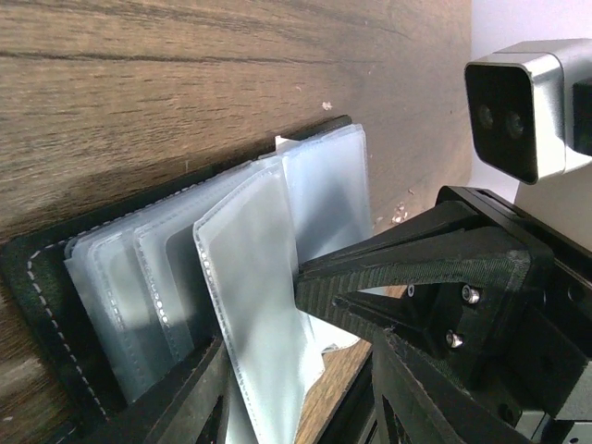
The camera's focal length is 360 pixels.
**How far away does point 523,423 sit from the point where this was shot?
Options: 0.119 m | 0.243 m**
0.119 m

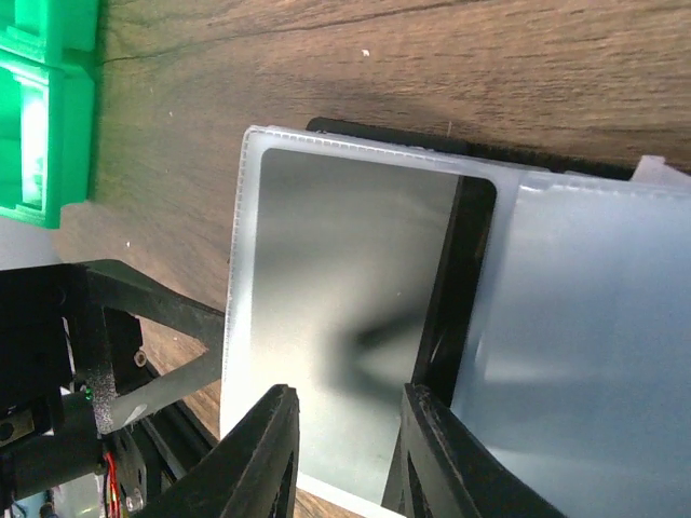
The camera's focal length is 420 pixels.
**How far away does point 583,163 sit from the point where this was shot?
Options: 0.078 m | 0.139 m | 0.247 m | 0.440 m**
0.078 m

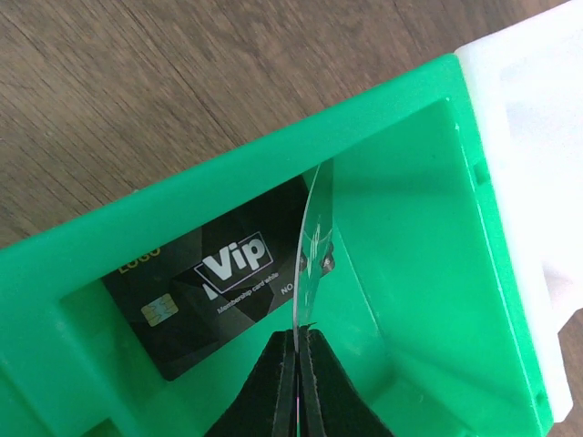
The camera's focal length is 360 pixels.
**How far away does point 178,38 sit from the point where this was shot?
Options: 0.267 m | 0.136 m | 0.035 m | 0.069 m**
0.136 m

